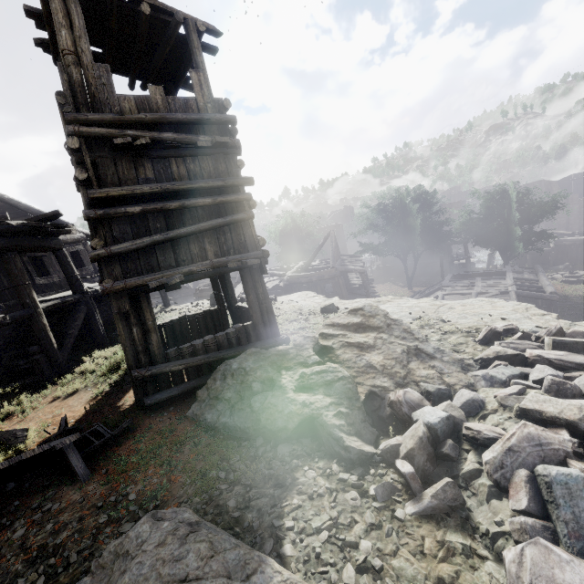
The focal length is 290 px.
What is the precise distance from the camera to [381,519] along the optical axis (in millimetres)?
3330

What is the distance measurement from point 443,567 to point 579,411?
2297mm

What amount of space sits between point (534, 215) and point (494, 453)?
116ft

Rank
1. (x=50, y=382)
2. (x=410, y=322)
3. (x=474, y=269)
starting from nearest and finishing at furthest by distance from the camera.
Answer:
(x=410, y=322) → (x=50, y=382) → (x=474, y=269)

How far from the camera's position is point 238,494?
4.01 m

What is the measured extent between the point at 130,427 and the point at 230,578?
4557 mm

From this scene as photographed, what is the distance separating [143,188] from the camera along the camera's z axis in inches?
246

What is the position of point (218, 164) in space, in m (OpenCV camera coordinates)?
(-1.81, -3.14, 7.21)

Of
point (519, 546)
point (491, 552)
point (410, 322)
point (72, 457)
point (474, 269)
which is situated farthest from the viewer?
point (474, 269)

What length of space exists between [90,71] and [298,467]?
8.31 meters

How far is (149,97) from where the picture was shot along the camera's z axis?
6406 mm

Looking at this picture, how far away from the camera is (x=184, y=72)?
27.0 feet

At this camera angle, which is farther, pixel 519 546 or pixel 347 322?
pixel 347 322

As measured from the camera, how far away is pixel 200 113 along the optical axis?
681cm

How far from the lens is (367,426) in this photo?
15.0 ft

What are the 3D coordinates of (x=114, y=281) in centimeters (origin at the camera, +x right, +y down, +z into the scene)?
(-372, -22, 611)

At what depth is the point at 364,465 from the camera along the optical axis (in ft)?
13.4

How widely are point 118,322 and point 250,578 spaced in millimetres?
5595

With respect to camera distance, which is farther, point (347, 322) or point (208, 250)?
point (208, 250)

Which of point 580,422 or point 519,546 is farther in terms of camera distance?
point 580,422

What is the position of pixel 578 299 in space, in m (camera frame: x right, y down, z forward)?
(26.09, 0.71, 26.55)

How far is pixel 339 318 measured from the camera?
669 cm

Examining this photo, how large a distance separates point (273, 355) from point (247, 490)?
102 inches
